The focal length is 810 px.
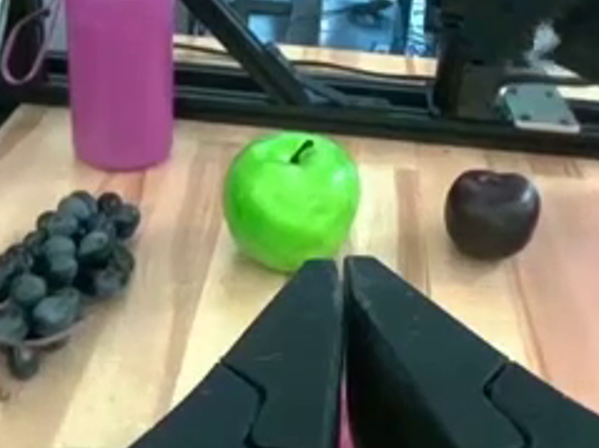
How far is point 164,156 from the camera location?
1.920 ft

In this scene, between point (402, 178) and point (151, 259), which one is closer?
point (151, 259)

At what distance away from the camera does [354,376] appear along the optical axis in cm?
9.3

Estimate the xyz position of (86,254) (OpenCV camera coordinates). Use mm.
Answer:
(-113, 15, 433)

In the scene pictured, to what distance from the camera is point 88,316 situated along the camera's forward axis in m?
0.443

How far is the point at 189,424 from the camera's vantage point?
0.065 metres

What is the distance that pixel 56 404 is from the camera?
0.388 m

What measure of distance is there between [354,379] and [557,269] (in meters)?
0.448

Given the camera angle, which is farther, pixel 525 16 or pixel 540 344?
pixel 540 344

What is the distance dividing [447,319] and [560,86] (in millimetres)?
655

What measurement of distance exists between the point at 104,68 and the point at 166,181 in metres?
0.090

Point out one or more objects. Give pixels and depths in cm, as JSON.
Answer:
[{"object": "dark plum", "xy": [489, 211], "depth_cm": 49.2}]

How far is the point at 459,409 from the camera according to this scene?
0.225 ft

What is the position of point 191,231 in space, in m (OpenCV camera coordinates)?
(-0.069, 0.004, 0.518)

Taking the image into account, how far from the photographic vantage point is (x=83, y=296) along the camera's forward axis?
1.439 ft

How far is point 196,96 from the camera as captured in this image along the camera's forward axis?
0.649m

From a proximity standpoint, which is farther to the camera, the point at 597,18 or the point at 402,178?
the point at 402,178

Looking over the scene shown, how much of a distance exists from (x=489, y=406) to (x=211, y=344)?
37.1cm
